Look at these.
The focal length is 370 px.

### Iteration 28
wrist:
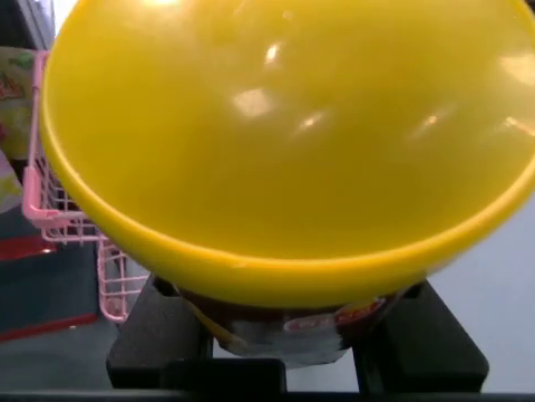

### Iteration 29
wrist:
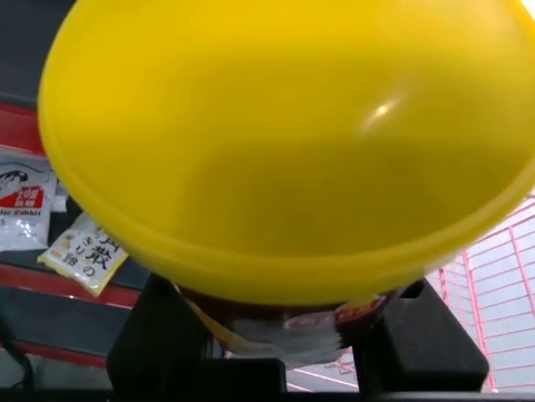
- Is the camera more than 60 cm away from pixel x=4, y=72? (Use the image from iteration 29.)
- No.
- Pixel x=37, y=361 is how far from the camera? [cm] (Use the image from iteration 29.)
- Somewhere near 92.0 cm.
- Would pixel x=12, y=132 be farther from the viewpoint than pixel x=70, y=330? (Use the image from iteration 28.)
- No.
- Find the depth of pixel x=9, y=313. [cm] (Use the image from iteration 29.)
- The depth is 91.0 cm.
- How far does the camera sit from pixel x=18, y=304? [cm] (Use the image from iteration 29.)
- Pixel x=18, y=304 sits about 92.7 cm away.
